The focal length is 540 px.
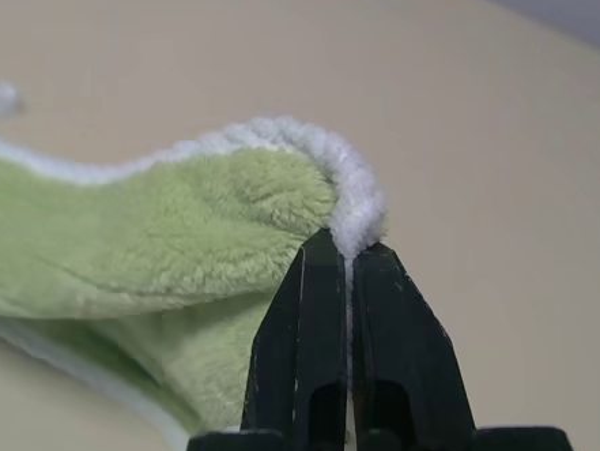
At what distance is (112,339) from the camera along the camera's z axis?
205 millimetres

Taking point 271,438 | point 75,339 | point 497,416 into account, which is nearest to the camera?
point 271,438

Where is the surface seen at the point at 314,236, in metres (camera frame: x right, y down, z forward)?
(0.003, 0.002, 0.118)

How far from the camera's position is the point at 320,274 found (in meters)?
0.103

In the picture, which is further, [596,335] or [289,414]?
[596,335]

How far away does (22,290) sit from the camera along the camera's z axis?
19.5cm

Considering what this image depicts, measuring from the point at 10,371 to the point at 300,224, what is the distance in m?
0.150

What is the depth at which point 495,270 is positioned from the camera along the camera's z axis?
15.01 inches

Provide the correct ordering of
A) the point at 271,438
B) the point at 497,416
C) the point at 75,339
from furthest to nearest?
the point at 497,416 > the point at 75,339 > the point at 271,438

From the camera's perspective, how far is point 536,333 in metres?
0.347

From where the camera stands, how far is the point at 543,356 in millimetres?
335

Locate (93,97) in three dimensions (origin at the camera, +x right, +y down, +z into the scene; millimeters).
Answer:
(-145, -90, 370)

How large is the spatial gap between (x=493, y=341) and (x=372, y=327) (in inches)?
10.52

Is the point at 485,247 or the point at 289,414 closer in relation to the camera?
the point at 289,414

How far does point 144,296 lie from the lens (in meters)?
0.172

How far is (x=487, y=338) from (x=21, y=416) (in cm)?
25.3

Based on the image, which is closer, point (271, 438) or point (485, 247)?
point (271, 438)

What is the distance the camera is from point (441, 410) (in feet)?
0.245

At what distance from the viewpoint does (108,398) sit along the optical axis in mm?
202

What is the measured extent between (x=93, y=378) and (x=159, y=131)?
0.206 m

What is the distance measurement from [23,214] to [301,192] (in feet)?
0.457

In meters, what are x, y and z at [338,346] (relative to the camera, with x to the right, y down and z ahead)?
(0.006, 0.019, 0.086)

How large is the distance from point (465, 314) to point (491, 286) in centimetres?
4.0
